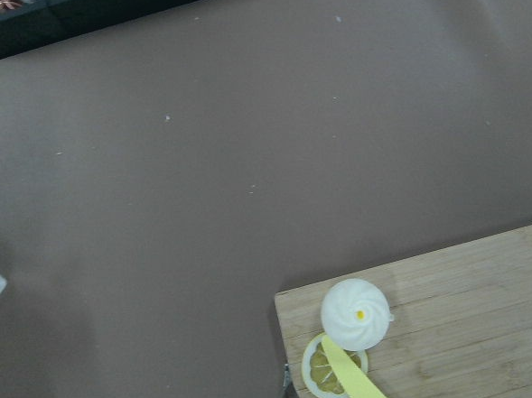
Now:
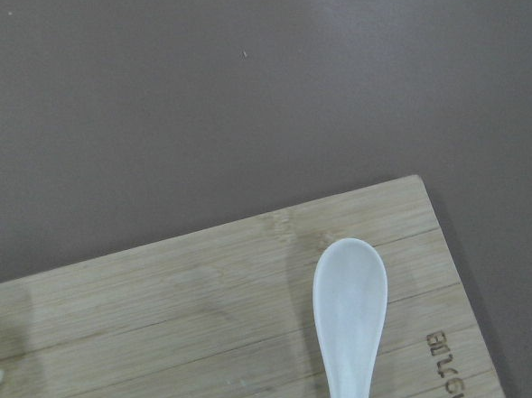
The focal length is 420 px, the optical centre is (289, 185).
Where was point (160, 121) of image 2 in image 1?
[441, 169]
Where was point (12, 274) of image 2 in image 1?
[370, 262]
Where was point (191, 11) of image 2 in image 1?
[450, 93]
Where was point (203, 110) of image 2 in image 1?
[467, 161]
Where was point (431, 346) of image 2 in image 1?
out of view
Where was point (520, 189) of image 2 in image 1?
out of view
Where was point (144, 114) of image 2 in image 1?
[430, 164]
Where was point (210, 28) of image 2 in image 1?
[464, 105]
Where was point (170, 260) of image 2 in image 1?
[467, 255]
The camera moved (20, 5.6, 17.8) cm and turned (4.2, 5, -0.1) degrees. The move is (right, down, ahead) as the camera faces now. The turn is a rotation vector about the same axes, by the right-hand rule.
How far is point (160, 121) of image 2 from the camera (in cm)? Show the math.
Match in image 1: (441, 169)
Lens distortion: small
Without the rotation = (441, 169) rotated by (-4.2, -5, 0.1) degrees = (401, 200)
Disparity in x = 401 − 160 = 241 px
Pixels from centre = 401 − 289 = 112 px
Depth = (focal length × move right − pixels from centre × move ahead) ÷ disparity = (420 × 20 − 112 × 17.8) ÷ 241 = (8400 − 1993.6) ÷ 241 = 6406.4 ÷ 241 = 26.6 cm
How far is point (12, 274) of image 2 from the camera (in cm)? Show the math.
Match in image 1: (370, 262)
Lens distortion: small
Without the rotation = (370, 262) rotated by (-4.2, -5, 0.1) degrees = (333, 293)
Disparity in x = 333 − 12 = 321 px
Pixels from centre = 333 − 289 = 44 px
Depth = (focal length × move right − pixels from centre × move ahead) ÷ disparity = (420 × 20 − 44 × 17.8) ÷ 321 = (8400 − 783.2) ÷ 321 = 7616.8 ÷ 321 = 23.7 cm
